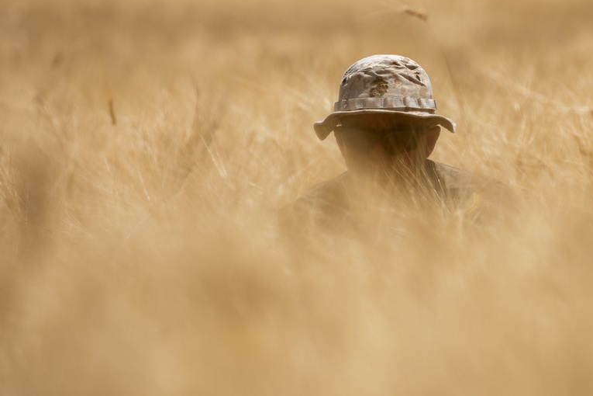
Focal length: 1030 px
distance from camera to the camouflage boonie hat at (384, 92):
2.18 metres.
